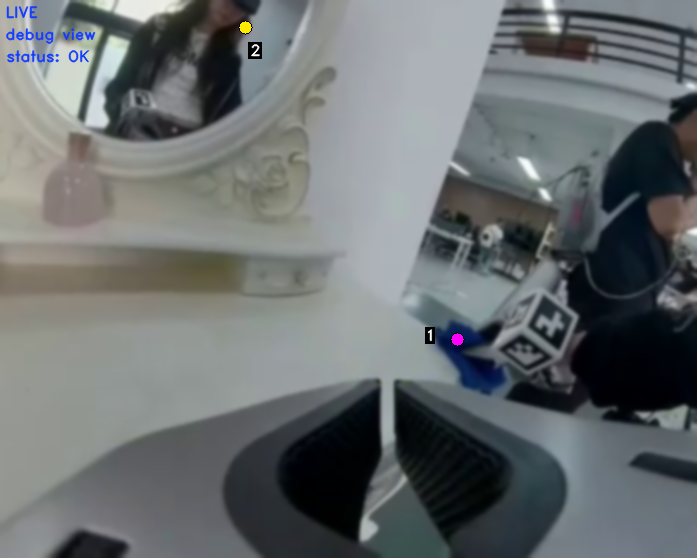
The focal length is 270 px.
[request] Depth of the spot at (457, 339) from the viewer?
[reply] Approximately 43.7 cm
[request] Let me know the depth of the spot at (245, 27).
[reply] Approximately 33.3 cm
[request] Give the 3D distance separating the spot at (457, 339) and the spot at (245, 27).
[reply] Approximately 64.5 cm
